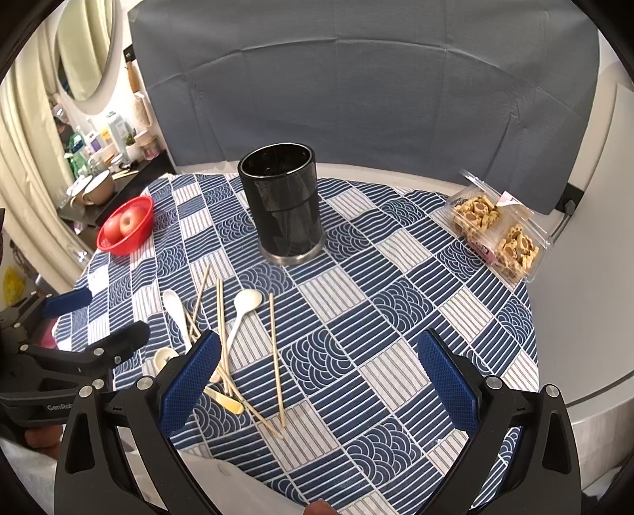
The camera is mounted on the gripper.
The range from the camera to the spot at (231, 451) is 22.0 cm.
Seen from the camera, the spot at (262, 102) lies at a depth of 46.7 cm.
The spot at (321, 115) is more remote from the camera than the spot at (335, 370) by 17.9 cm.
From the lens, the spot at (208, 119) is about 53.0 cm away.
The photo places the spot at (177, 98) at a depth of 48.0 cm.
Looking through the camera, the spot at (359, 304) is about 34.3 cm away.
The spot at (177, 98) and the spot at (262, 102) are 27.5 cm apart.
